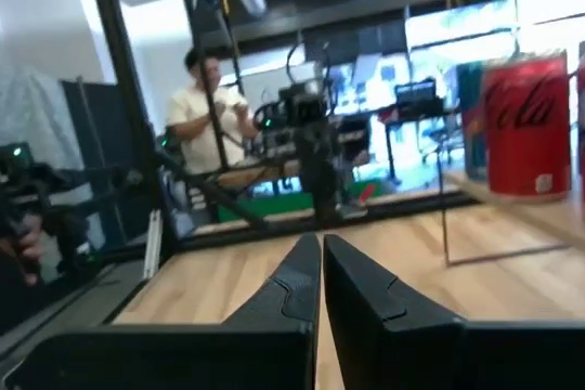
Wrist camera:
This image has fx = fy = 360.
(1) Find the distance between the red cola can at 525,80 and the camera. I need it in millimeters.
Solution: 284 mm.
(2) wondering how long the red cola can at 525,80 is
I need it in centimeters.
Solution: 12.1 cm.
